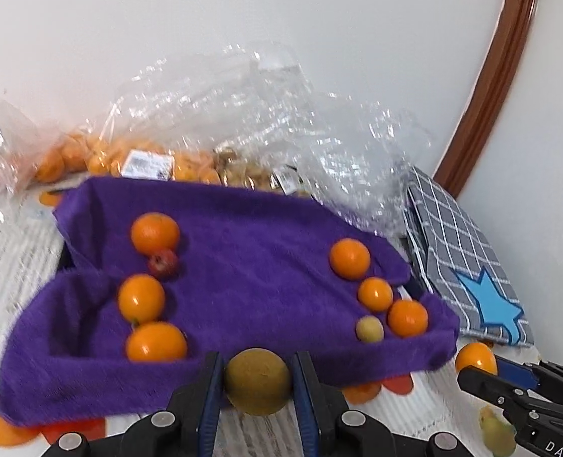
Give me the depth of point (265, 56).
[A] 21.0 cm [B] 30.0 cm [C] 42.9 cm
C
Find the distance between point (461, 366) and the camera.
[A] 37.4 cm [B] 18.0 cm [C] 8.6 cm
B
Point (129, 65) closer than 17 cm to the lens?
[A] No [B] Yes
A
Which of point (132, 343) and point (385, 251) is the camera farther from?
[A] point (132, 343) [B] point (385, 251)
B
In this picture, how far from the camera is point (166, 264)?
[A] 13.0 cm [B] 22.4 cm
B
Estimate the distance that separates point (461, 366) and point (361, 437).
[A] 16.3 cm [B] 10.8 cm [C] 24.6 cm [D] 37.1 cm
A
